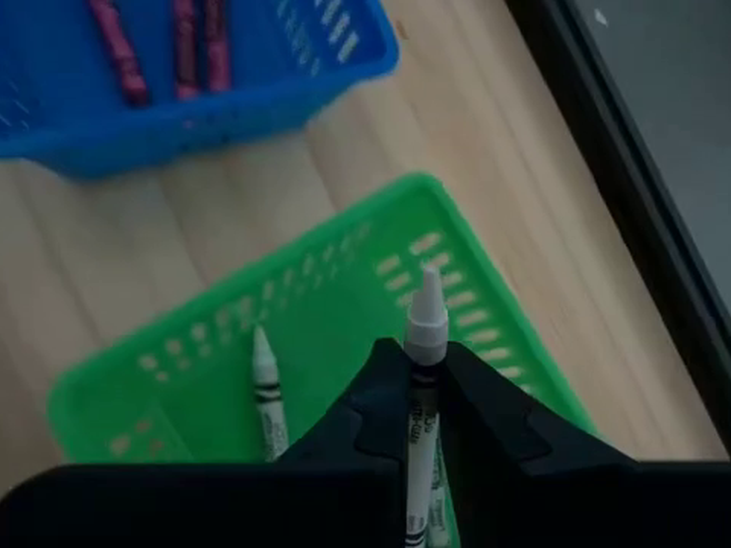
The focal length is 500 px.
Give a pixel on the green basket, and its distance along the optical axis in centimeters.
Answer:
(344, 328), 18.2 centimeters

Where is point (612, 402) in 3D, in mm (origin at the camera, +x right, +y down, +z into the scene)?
(113, 59, 223)

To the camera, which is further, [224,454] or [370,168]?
[370,168]

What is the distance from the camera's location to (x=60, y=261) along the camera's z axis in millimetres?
160

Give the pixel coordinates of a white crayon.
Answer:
[419,379]

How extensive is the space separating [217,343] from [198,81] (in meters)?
0.094

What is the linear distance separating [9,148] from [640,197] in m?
0.242

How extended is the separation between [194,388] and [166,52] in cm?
12.0

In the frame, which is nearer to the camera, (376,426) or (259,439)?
(376,426)

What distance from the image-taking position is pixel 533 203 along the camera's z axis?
0.229 m

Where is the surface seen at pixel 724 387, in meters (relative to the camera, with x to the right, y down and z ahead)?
(0.174, 0.055, 0.234)

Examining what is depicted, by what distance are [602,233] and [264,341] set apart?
172 mm

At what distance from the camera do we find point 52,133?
0.368ft

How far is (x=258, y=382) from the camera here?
164mm

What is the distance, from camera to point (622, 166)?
233 mm

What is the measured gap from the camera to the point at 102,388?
4.38 inches

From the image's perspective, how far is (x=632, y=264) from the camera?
0.799ft

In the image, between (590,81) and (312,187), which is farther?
(590,81)

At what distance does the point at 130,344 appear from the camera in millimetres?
109
